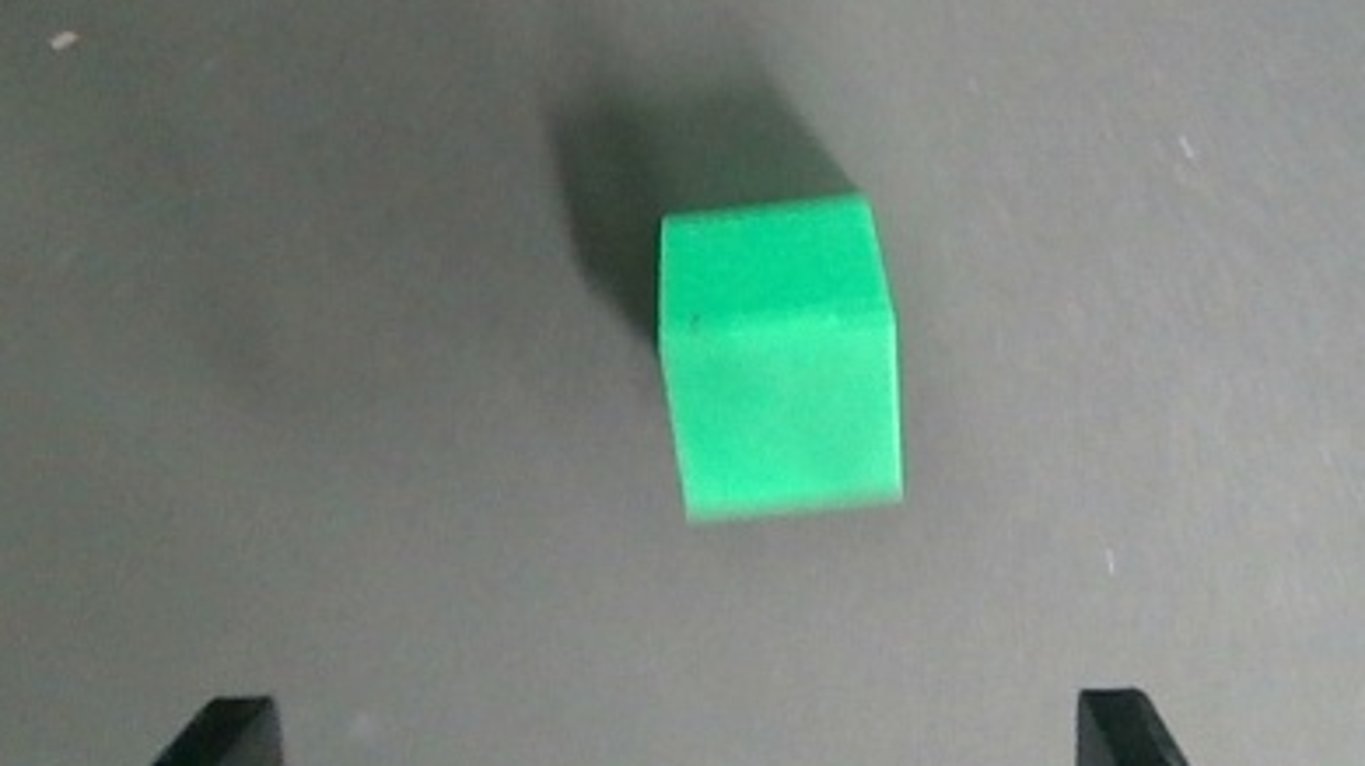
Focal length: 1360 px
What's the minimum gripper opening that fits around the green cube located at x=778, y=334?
roughly 3.5 cm

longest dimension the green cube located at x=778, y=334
roughly 4.9 cm

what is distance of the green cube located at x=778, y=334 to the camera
roughly 20.6 cm

